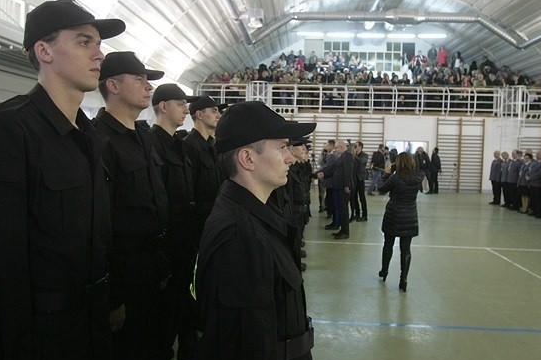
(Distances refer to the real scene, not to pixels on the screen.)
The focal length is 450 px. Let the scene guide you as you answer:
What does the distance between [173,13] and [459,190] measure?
1361cm

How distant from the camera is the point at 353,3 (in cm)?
2016

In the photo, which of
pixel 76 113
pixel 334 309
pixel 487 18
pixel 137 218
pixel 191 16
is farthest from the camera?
pixel 487 18

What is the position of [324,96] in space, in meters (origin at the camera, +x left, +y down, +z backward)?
(-2.27, -3.50, -18.72)

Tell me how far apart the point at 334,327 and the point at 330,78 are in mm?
15892

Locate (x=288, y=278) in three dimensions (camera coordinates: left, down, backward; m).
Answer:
(-0.06, 0.33, -1.51)

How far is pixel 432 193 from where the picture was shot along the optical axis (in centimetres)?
1738

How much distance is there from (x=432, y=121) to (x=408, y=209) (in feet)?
46.1

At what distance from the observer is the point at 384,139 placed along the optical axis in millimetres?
18320

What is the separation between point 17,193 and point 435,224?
1005 cm

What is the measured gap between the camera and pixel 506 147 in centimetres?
1814

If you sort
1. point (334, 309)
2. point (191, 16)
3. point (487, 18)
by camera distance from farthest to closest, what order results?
1. point (487, 18)
2. point (191, 16)
3. point (334, 309)

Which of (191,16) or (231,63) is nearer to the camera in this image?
(191,16)

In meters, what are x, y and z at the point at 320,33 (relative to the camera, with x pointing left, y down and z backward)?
(-2.69, -7.82, -23.83)

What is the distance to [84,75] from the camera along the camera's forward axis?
174 centimetres

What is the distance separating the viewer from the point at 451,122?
18.4m

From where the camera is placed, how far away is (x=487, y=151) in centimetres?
1840

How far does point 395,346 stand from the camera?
13.0ft

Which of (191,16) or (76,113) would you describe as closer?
(76,113)

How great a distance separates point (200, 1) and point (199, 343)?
11377 millimetres

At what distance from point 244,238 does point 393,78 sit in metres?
18.9

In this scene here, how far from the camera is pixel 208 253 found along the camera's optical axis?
1462 mm

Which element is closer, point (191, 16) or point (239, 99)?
point (191, 16)
